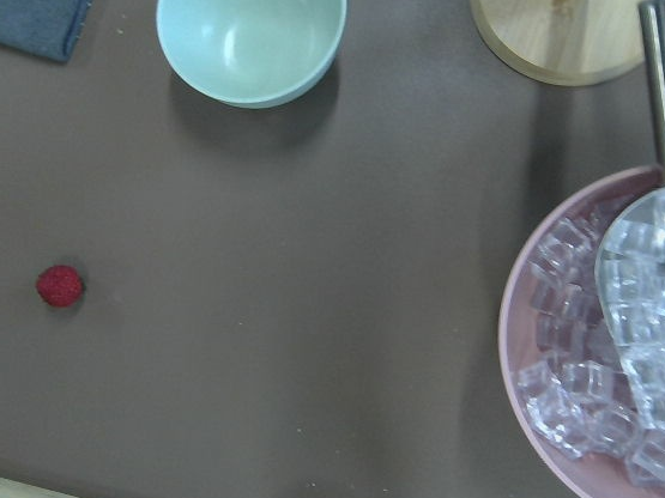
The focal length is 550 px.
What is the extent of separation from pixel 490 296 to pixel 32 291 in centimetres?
35.3

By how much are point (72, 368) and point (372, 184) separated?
270 millimetres

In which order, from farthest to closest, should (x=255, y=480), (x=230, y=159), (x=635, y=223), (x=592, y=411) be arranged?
(x=230, y=159) → (x=255, y=480) → (x=592, y=411) → (x=635, y=223)

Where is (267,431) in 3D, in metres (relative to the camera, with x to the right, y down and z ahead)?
(-0.048, 0.134, 0.409)

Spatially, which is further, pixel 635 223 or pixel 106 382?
pixel 106 382

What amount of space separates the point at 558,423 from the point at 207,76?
1.099ft

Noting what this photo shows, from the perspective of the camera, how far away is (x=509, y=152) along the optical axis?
16.17 inches

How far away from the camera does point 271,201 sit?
1.402ft

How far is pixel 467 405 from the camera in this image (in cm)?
39.5

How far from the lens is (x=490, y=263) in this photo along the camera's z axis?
15.89 inches

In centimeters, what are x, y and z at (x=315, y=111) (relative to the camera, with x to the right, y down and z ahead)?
(-1.3, -10.7, 43.1)

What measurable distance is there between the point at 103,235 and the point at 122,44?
15.8 cm

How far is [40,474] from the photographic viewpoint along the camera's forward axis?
42.3 centimetres

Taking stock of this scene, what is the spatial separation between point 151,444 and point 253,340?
10.9cm

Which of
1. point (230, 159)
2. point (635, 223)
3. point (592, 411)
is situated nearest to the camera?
point (635, 223)

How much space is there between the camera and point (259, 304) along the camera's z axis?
0.419m

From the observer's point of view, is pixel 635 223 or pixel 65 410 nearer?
pixel 635 223

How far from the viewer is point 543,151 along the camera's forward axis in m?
0.408

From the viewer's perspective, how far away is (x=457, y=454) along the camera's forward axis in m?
0.392

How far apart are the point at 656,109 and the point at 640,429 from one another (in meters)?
0.179

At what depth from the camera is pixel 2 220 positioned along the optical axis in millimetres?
449

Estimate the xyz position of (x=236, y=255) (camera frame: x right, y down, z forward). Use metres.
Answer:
(-0.074, 0.005, 0.425)
